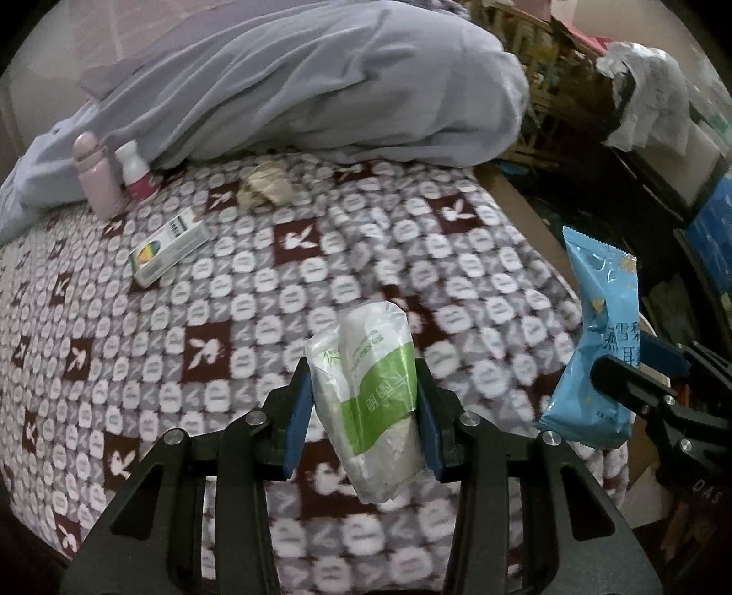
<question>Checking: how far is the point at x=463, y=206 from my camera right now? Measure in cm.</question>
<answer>I'd say 28.7 cm.</answer>
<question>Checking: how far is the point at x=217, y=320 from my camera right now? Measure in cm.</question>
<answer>About 23.4 cm.</answer>
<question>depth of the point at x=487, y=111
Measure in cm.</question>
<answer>The point at x=487, y=111 sits about 26.3 cm away.</answer>
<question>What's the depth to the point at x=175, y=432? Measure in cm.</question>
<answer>Estimated at 6.4 cm.</answer>
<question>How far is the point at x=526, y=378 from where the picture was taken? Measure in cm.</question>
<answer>The point at x=526, y=378 sits about 18.8 cm away.</answer>
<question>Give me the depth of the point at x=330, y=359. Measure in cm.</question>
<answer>10.7 cm, roughly.</answer>
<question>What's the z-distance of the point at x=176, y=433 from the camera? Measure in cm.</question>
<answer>6.4 cm.</answer>
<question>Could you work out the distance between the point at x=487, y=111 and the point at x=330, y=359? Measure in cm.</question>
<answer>It comes to 33.9 cm.</answer>
